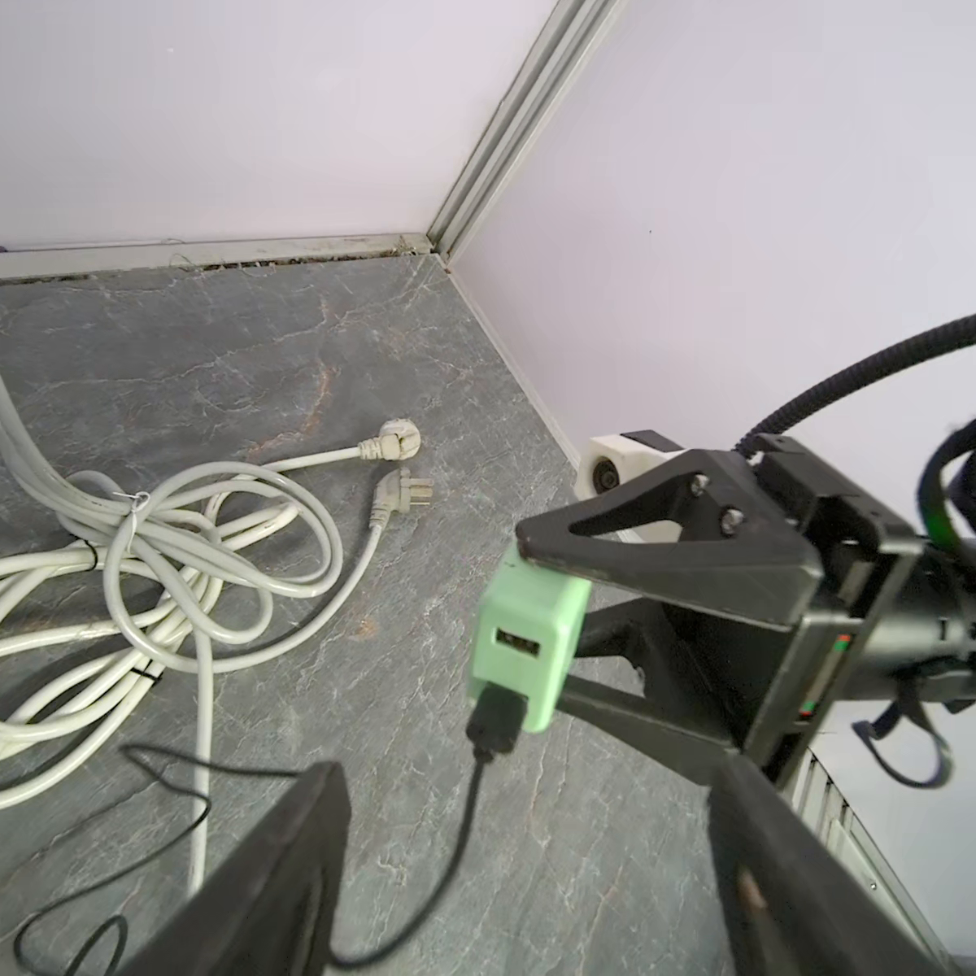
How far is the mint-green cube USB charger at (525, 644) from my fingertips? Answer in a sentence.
It's 4.9 centimetres.

